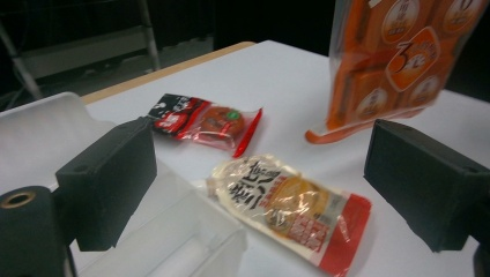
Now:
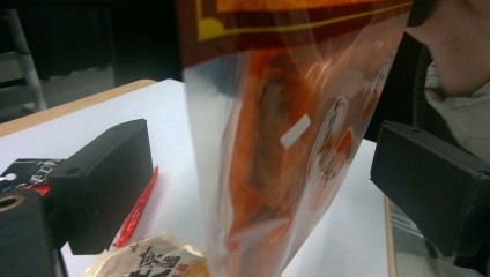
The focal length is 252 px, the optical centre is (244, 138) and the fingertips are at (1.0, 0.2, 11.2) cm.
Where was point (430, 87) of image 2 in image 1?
out of view
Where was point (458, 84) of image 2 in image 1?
out of view
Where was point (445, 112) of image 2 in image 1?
out of view
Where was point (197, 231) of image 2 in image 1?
[293, 158]
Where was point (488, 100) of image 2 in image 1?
out of view
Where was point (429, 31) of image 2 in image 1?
out of view
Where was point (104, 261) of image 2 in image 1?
[225, 165]
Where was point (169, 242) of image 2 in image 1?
[271, 161]
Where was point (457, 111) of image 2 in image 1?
out of view
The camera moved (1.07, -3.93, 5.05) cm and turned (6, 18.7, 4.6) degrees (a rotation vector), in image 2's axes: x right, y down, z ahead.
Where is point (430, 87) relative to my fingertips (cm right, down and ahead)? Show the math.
In image 1: out of view, so can't triangulate
Depth ≈ 27.6 cm
Right of the camera ≈ 20.6 cm
Down from the camera ≈ -5.7 cm
From the fingertips = (right, down, depth) - fingertips = (20.6, -5.7, 27.6) - (1.0, 0.2, 11.2) = (19.6, -5.9, 16.4) cm
Between the fingers? no
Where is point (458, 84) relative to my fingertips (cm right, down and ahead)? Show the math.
In image 1: out of view, so can't triangulate
Depth ≈ 24.7 cm
Right of the camera ≈ 21.2 cm
Down from the camera ≈ -5.4 cm
From the fingertips = (right, down, depth) - fingertips = (21.2, -5.4, 24.7) - (1.0, 0.2, 11.2) = (20.2, -5.6, 13.5) cm
Between the fingers? no
